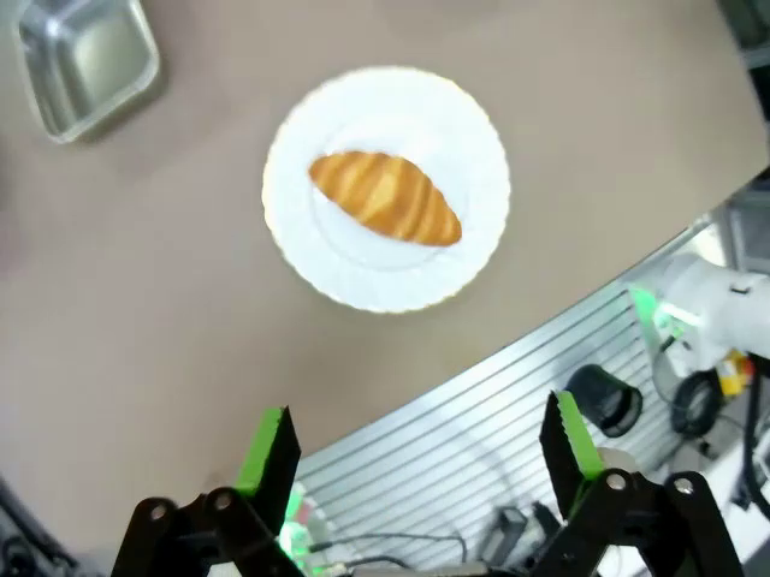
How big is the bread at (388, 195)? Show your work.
Real span ≈ 13.0 cm
Edge pixels: (335, 153), (450, 244)
Span in the image = √((450 - 335)² + (244 - 153)²) = 147 px
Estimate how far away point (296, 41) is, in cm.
35.7
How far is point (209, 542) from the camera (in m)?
0.084
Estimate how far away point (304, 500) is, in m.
0.592
